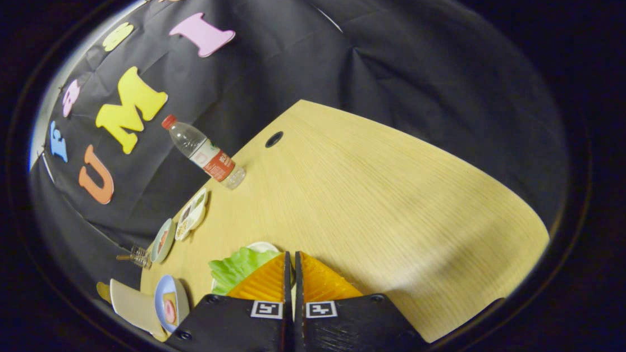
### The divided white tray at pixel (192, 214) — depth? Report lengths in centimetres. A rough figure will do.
40

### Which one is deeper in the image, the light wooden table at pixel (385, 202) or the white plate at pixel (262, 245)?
white plate

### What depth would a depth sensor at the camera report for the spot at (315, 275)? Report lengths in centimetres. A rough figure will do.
10

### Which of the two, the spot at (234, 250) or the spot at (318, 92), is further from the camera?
spot at (318, 92)

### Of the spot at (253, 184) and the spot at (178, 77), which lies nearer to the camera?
spot at (253, 184)

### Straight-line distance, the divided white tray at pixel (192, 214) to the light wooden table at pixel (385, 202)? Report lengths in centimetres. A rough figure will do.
47

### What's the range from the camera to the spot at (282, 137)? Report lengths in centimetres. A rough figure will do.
41

